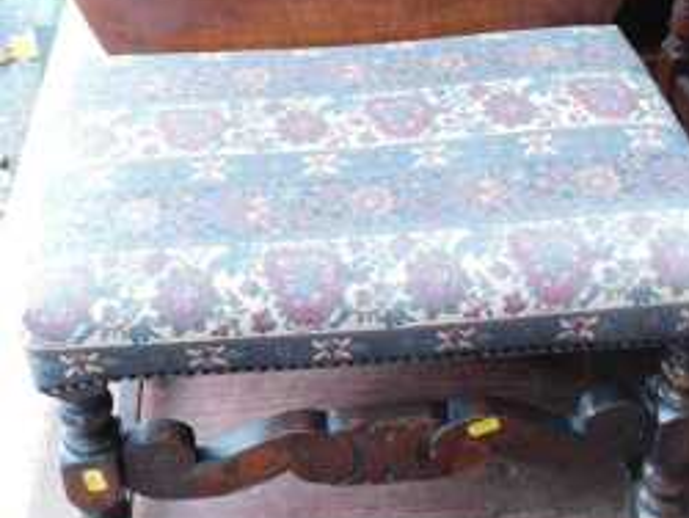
What is the maximum extent of the carved wooden molding @ <370, 442>? Answer: 0.48 m
